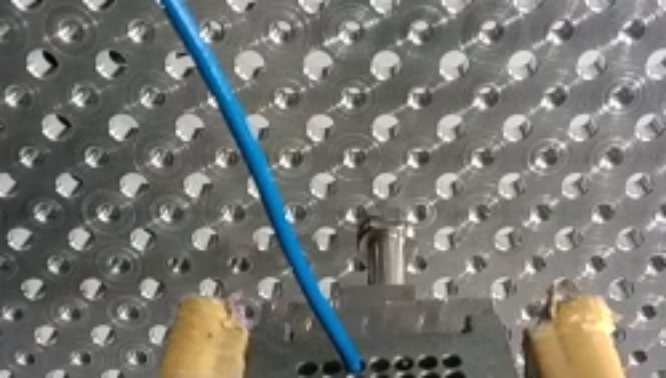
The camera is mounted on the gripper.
<question>what is distance of the surface at (411, 126) to the camera
Reply in plain English.</question>
<answer>Maybe 241 millimeters.</answer>
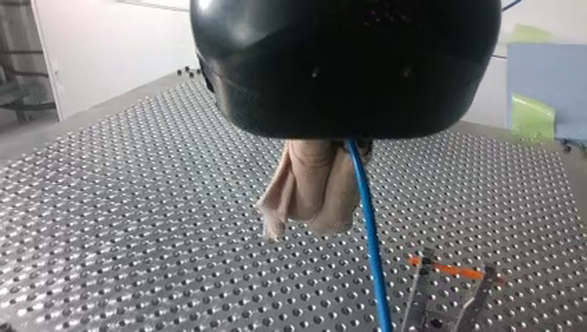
<question>what is distance of the surface at (20, 264) to the camera
Reply in plain English.</question>
<answer>Maybe 403 millimeters.</answer>
